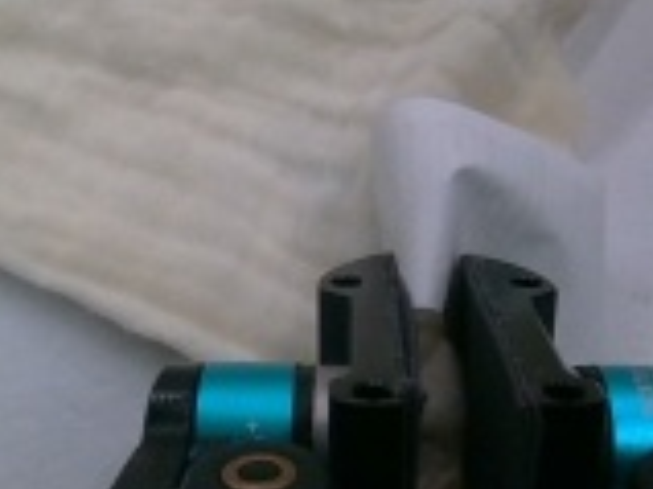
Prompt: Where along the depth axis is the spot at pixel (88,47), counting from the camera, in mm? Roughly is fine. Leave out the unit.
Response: 146

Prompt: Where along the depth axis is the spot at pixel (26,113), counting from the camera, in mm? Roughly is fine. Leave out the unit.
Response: 139

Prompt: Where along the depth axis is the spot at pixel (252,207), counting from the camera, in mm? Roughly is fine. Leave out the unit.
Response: 131

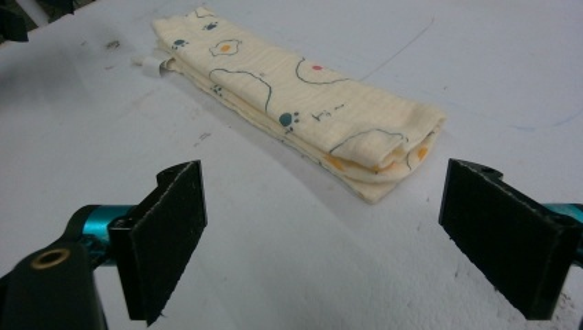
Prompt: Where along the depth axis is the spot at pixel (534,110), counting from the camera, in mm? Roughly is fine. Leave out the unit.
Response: 193

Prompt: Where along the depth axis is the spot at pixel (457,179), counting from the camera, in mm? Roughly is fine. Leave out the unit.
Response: 91

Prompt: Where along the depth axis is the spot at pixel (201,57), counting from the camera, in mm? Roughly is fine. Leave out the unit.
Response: 263

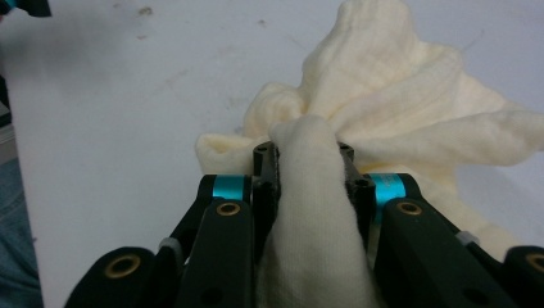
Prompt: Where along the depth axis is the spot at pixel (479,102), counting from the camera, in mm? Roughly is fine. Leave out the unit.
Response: 157

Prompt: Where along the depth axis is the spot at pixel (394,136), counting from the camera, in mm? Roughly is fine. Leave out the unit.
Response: 140

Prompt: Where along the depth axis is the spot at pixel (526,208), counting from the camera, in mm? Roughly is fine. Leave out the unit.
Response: 162

